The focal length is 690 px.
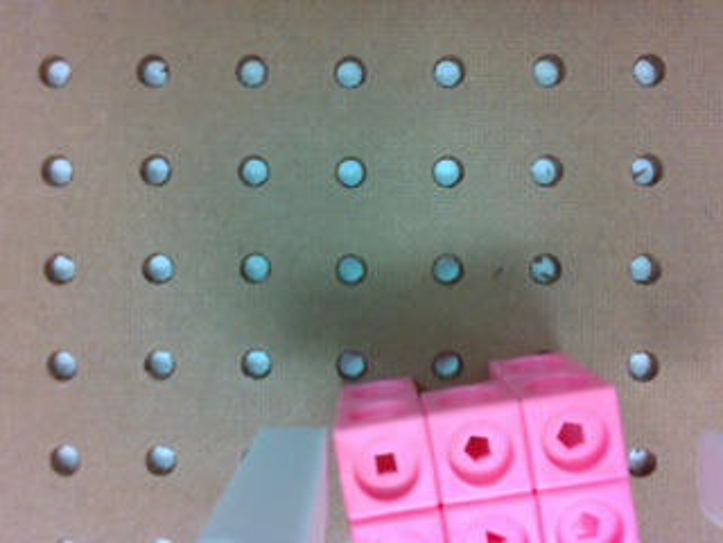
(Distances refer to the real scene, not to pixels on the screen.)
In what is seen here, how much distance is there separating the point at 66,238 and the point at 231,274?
43mm

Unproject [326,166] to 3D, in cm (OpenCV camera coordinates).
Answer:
(-0.9, -2.7, 17.9)

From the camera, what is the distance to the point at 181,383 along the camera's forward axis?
0.183 meters

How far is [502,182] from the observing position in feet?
0.587

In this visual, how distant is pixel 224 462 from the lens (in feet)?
0.603

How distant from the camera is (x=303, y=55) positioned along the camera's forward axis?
178 mm

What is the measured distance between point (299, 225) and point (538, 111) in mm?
68

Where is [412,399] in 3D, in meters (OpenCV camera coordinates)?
(0.011, 0.029, 0.158)

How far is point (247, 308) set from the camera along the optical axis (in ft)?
0.595

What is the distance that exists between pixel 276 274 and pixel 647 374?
10.1cm

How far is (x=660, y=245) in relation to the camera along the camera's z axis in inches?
7.07

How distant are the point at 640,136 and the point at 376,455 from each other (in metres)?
0.105

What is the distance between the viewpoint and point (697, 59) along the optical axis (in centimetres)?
17.7

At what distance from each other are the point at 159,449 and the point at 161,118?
86mm

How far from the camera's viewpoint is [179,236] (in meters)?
0.181

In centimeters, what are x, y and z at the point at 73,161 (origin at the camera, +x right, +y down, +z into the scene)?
(-7.5, -2.8, 18.0)

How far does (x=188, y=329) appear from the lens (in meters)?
0.182
